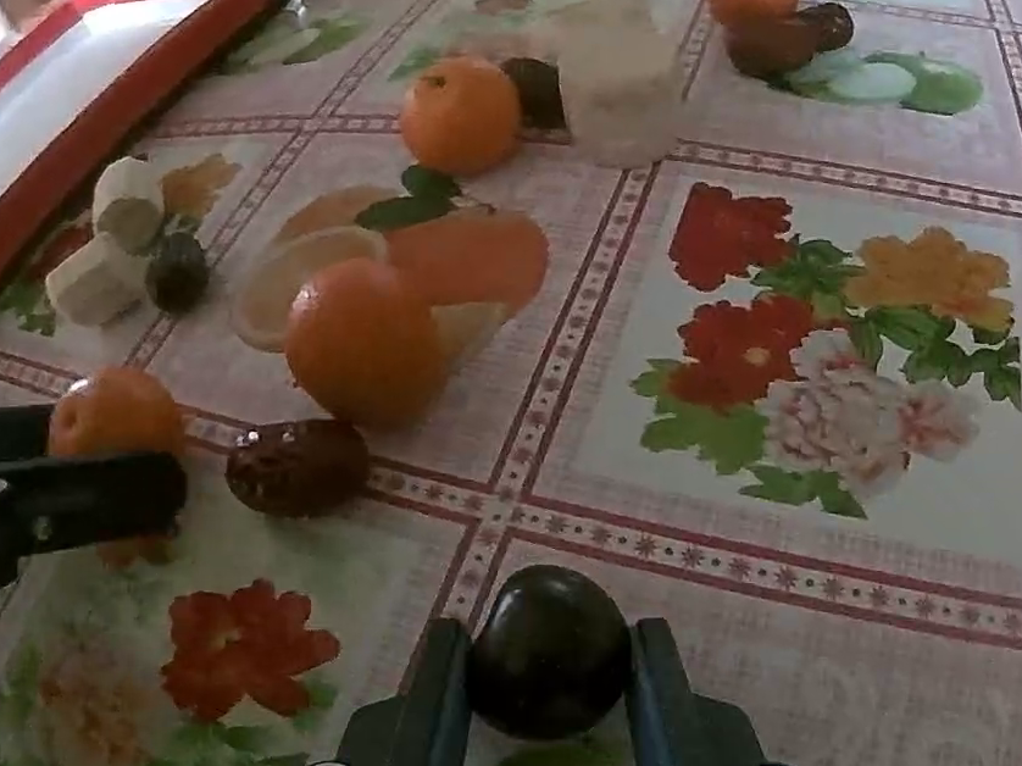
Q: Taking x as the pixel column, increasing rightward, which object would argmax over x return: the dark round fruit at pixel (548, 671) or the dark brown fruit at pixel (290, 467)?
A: the dark round fruit
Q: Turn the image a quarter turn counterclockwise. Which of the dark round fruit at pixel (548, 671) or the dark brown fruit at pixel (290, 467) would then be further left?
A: the dark brown fruit
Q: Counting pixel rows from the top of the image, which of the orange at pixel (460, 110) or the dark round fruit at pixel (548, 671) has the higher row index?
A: the dark round fruit
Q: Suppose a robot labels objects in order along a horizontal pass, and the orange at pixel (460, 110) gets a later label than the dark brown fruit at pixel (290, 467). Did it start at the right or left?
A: left
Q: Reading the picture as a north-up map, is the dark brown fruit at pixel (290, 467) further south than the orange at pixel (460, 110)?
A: yes
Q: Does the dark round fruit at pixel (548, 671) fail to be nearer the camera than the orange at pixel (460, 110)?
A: no
